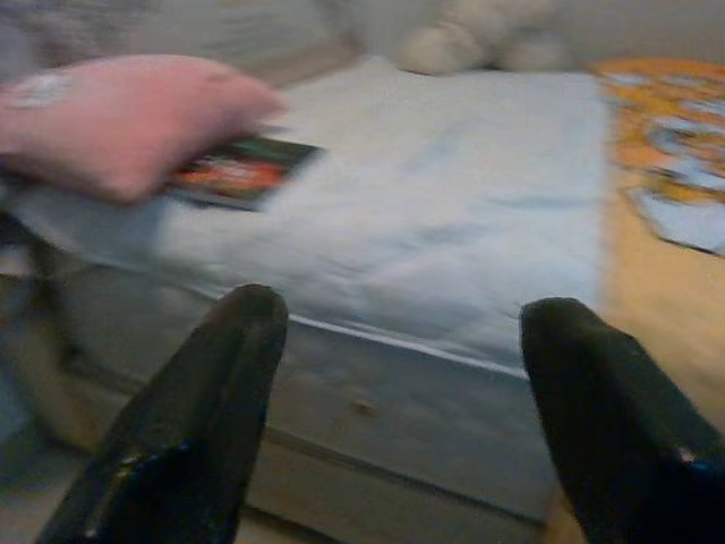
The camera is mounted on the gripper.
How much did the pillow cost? The photo doesn't show what the pillow cost, so I can't tell.
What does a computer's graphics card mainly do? It mainly handles the calculations needed to draw images and video on a screen.
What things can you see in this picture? I can see a bed with a pale cover, a pink pillow, a dark flat item with a red and orange pattern, a pale plush-looking object, an orange patterned fabric and two dark gripper fingers.
Who's closer to the camera, point (348, 435) or point (418, 283)? point (418, 283)
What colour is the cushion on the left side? The cushion on the left is pink.
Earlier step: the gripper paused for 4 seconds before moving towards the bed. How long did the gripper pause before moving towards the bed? 4 seconds.
